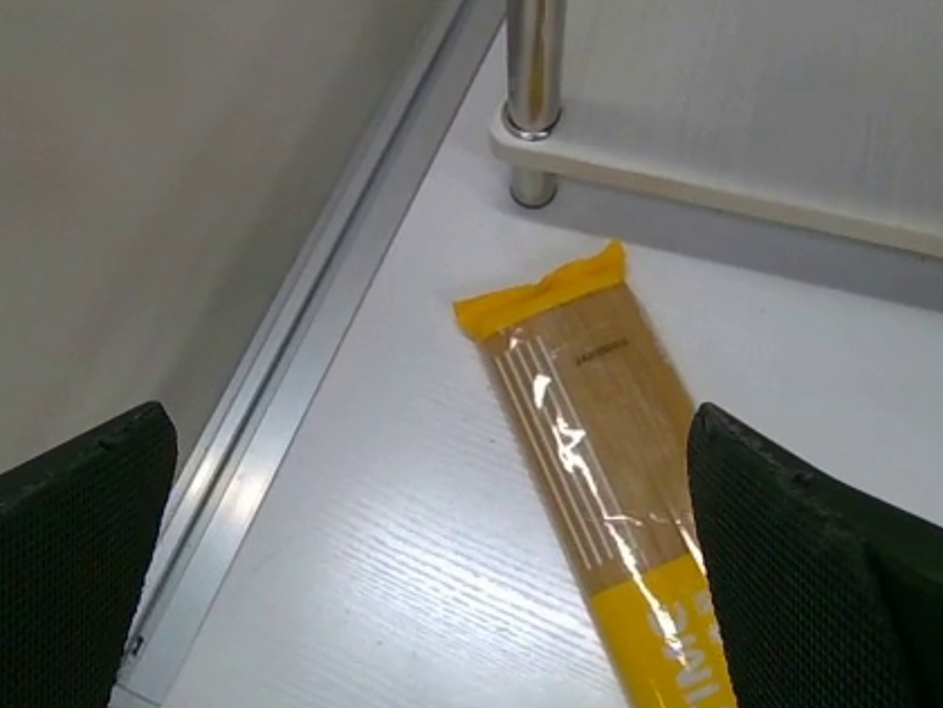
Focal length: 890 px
I want to know the distance between the gripper fingertips and the yellow pack at [607, 446]. Give it in millimeters.
268
